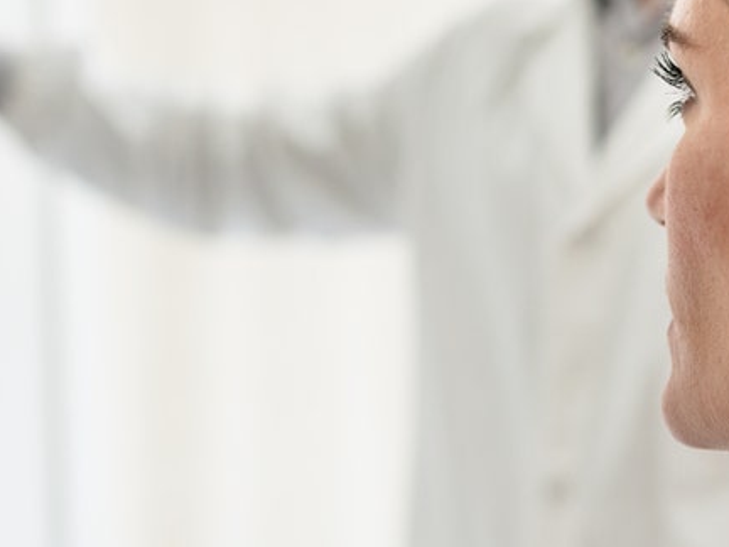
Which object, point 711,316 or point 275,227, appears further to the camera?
point 275,227

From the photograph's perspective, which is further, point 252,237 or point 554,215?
point 252,237

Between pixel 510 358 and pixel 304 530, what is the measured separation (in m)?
0.62

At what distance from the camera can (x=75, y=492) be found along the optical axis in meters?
1.58

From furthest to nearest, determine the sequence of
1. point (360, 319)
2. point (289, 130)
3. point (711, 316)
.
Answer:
point (360, 319), point (289, 130), point (711, 316)

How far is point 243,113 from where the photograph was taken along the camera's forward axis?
1.69 m

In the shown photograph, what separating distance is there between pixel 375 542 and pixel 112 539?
46cm

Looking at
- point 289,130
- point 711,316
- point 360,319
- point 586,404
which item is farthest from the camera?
point 360,319

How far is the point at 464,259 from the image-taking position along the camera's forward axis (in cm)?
153

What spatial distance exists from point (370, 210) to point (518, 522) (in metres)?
0.37

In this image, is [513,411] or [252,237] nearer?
[513,411]

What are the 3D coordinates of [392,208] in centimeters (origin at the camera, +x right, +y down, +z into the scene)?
(2, -6, 174)

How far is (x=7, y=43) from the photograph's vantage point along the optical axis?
1556mm

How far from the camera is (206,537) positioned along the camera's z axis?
1.96 meters

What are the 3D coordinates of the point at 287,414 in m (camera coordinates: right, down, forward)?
(-0.08, 0.14, 2.05)

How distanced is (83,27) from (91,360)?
0.91ft

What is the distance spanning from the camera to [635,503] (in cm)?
140

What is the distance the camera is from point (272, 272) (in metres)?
2.05

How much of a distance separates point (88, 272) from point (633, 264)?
18.6 inches

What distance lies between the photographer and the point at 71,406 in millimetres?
1587

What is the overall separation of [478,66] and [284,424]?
0.59 m

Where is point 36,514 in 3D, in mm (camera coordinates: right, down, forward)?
(-257, 188, 1559)

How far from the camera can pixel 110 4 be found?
6.29 feet
